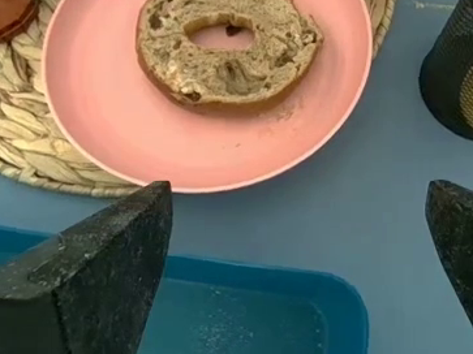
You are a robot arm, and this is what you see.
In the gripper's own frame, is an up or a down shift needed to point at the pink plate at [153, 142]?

Move the gripper down.

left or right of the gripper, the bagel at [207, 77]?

Left, no doubt.

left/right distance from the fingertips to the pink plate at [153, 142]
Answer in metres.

0.081 metres to the left, roughly.

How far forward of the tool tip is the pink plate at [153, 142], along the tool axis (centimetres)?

That'd be 13.7 centimetres.

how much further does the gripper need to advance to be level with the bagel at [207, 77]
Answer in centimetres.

14.1 centimetres along the approach axis.

